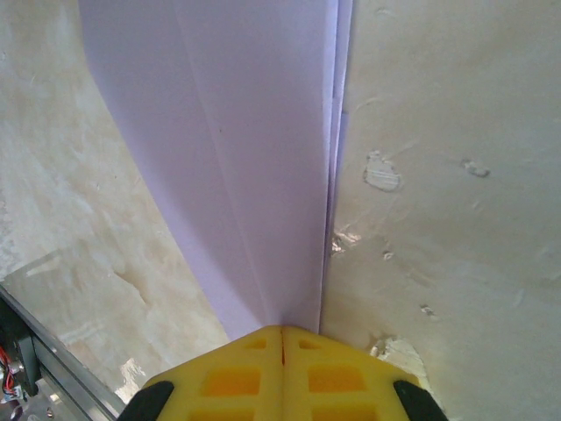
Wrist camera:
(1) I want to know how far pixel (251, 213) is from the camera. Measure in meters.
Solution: In this image, the depth of pixel (251, 213) is roughly 0.091 m.
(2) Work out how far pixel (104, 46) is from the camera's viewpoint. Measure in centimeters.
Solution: The distance from the camera to pixel (104, 46) is 11.3 cm.
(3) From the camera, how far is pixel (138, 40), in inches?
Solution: From the lens, pixel (138, 40) is about 4.0 in away.
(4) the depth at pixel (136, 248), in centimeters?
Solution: The distance from the camera to pixel (136, 248) is 13.4 cm.
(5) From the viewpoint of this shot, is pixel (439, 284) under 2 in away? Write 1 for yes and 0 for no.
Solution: 0
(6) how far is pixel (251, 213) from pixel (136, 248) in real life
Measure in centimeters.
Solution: The vector from pixel (136, 248) to pixel (251, 213) has a length of 6.7 cm.
